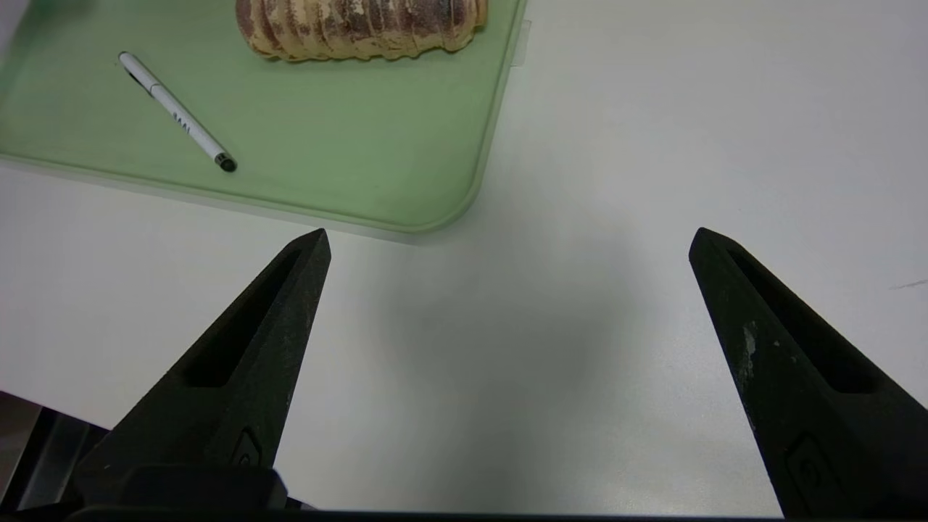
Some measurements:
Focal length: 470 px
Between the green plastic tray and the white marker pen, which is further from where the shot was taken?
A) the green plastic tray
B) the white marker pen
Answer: B
